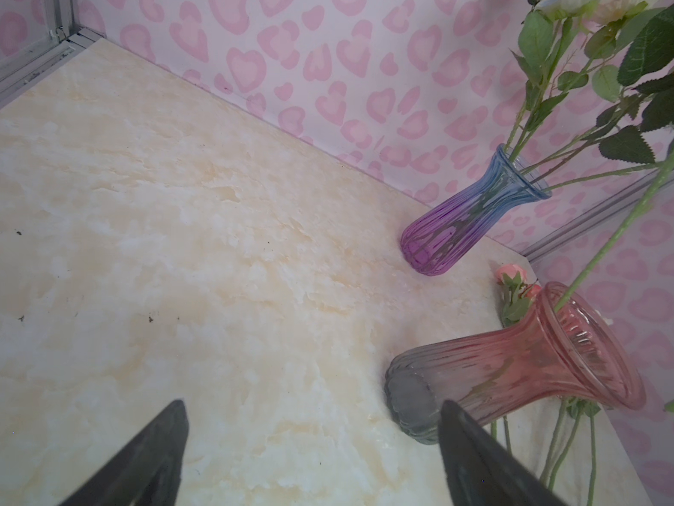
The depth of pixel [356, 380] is 36.6 centimetres.
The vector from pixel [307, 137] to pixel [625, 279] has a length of 80.6 centimetres.
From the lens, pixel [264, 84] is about 54.7 centimetres away.
